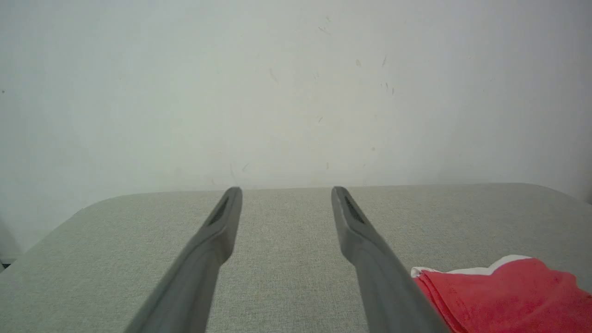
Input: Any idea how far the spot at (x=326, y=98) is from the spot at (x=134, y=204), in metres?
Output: 0.488 metres
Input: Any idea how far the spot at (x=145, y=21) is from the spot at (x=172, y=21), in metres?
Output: 0.059 metres
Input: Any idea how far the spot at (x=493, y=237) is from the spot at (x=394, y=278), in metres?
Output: 0.379 metres
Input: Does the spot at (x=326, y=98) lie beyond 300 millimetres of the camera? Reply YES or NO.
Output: YES
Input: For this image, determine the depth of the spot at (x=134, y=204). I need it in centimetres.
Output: 44.0 centimetres
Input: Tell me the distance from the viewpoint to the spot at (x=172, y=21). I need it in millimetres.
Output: 487 millimetres
